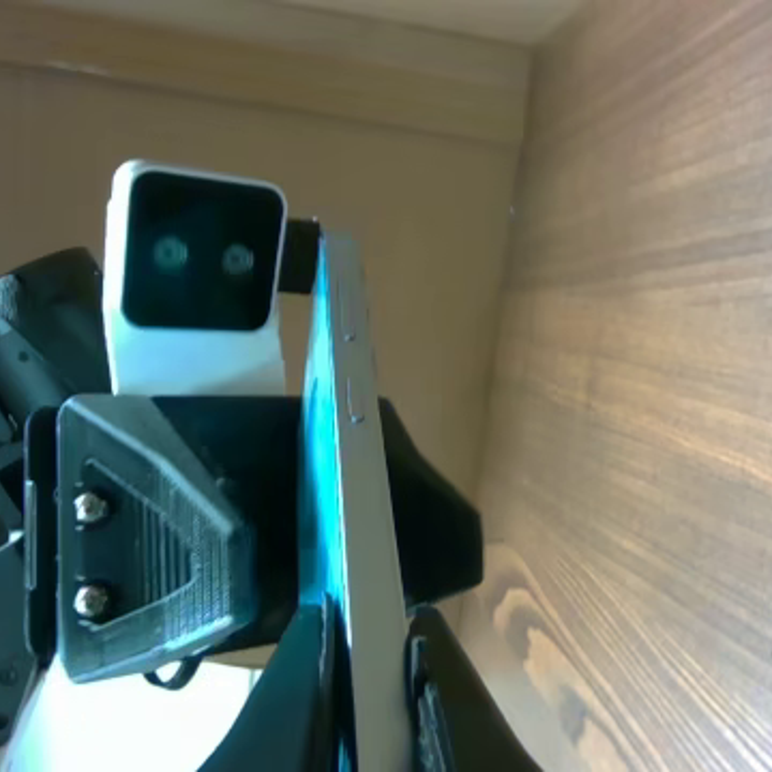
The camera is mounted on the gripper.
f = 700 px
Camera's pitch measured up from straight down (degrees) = 79
